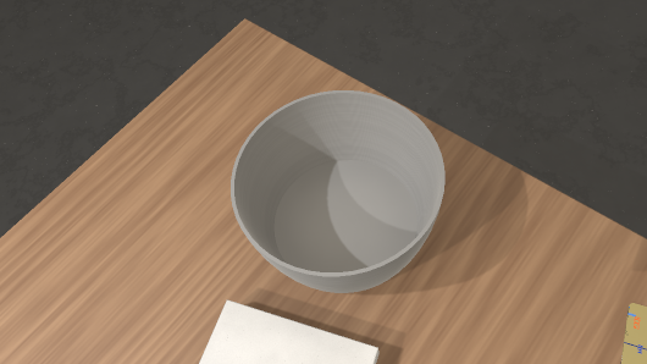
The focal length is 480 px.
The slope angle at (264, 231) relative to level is 77°.
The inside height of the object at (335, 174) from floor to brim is 0.064 m.
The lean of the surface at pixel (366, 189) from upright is 90°.
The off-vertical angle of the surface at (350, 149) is 15°.
